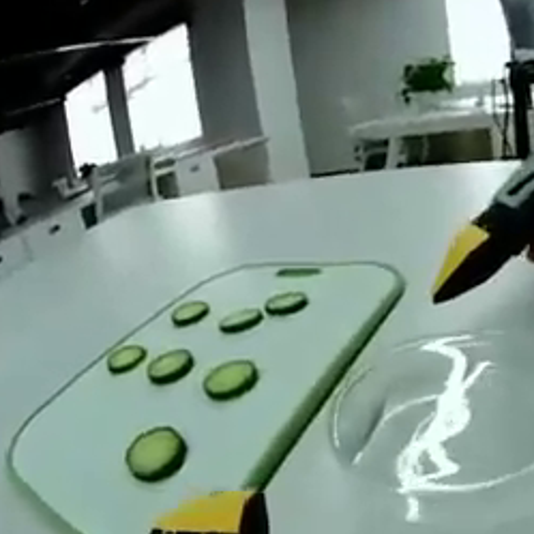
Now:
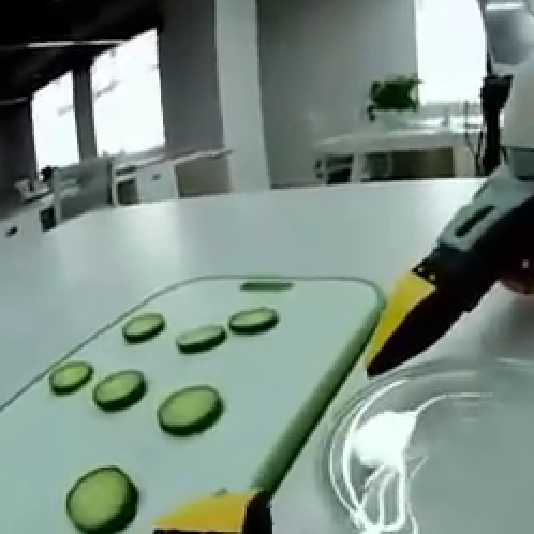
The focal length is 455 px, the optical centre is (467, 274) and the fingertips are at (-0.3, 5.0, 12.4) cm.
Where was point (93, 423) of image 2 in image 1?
[147, 394]
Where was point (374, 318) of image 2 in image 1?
[394, 295]
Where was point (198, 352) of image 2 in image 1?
[238, 332]
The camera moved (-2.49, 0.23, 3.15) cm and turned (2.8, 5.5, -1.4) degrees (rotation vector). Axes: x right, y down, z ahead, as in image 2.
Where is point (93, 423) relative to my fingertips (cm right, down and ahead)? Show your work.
Match in image 1: (147, 394)
Lens distortion: too large to triangulate
Depth ≈ 15.3 cm
Right of the camera ≈ -17.9 cm
Down from the camera ≈ 7.2 cm
Offset = (right, down, depth) - fingertips = (-17.9, 7.2, 15.3) - (-0.3, 5.0, 12.4) = (-17.6, 2.2, 2.9) cm
Between the fingers? no
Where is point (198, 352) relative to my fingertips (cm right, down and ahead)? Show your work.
Match in image 1: (238, 332)
Lens distortion: too large to triangulate
Depth ≈ 22.0 cm
Right of the camera ≈ -15.1 cm
Down from the camera ≈ 4.4 cm
Offset = (right, down, depth) - fingertips = (-15.1, 4.4, 22.0) - (-0.3, 5.0, 12.4) = (-14.8, -0.6, 9.6) cm
Between the fingers? no
